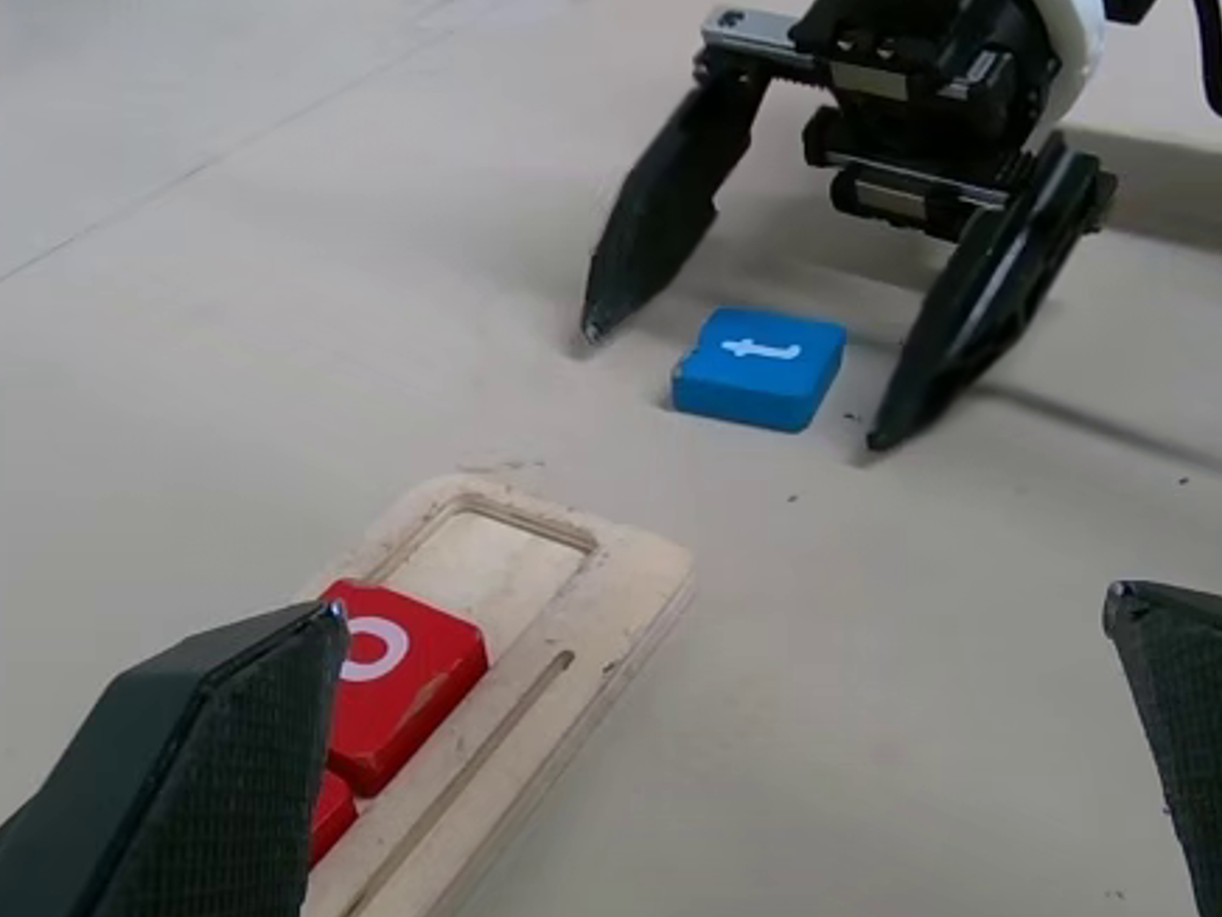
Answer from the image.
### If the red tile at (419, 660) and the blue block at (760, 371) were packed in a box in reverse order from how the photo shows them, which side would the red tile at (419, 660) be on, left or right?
right

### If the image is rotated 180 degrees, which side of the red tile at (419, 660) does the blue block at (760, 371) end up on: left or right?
left

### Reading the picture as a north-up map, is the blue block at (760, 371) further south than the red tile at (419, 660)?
no

